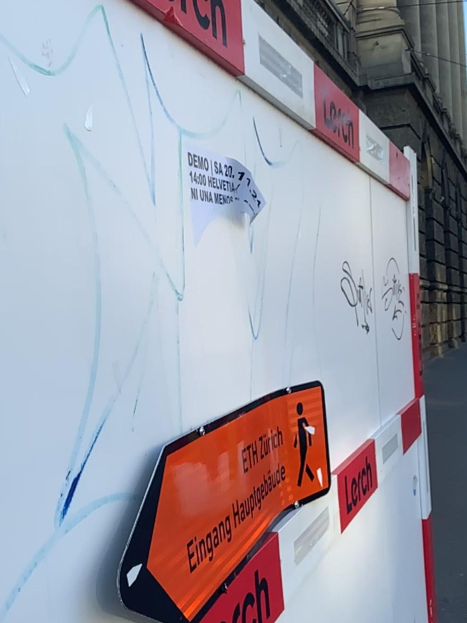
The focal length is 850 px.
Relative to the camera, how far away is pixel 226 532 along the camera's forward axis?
4.27 ft

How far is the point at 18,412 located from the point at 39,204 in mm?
219

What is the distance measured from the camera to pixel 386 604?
99.5 inches

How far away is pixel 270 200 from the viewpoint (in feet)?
5.44

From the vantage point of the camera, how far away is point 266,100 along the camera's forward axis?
5.49 ft

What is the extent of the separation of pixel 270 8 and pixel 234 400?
0.87m

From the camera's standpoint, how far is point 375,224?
264 centimetres

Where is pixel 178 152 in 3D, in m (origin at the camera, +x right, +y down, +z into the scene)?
(-0.08, -0.23, 1.26)

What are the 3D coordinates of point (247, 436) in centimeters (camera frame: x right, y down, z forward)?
(2, 21, 143)

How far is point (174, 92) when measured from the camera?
1259mm

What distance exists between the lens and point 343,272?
220 centimetres

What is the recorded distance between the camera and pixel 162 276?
1.18 metres

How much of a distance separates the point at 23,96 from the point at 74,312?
230mm

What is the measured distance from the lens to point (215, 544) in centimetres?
124

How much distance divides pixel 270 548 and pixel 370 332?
1156 mm

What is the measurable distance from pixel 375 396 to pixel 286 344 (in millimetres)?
908

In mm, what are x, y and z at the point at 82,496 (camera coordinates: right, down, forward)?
(-167, 205, 936)
